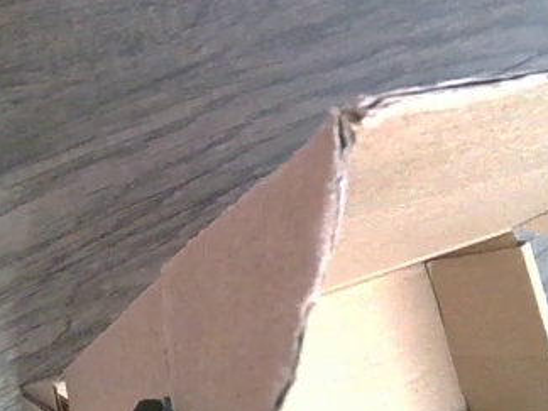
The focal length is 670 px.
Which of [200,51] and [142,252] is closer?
[142,252]

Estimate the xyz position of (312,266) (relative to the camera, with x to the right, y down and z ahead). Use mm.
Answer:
(3, 6, 64)

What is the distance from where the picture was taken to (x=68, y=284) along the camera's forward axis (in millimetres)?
217

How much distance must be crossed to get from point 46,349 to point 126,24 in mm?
121

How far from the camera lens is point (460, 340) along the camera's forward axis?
0.292m

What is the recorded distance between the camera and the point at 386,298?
28.4cm

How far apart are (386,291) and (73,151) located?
141 mm

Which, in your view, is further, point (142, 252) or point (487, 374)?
point (487, 374)

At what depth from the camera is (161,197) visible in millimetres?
240

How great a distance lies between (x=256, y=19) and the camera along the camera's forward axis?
10.78 inches

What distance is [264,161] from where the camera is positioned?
266 millimetres

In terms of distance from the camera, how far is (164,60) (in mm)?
249

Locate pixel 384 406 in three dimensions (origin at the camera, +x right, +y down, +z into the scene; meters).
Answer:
(0.044, 0.081, 0.275)

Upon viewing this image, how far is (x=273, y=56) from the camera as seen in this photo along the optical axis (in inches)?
10.84

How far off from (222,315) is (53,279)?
153 millimetres

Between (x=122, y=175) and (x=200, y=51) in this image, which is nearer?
(x=122, y=175)

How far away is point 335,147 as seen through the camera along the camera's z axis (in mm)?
64

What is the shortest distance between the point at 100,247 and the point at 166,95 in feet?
0.208

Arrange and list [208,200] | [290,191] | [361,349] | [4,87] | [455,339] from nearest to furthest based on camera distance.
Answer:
[290,191] → [4,87] → [208,200] → [361,349] → [455,339]

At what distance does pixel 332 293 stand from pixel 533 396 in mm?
85

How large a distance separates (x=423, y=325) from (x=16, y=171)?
0.588 ft

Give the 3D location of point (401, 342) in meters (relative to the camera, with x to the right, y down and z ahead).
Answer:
(0.052, 0.057, 0.284)

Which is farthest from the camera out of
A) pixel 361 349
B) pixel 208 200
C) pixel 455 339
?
pixel 455 339
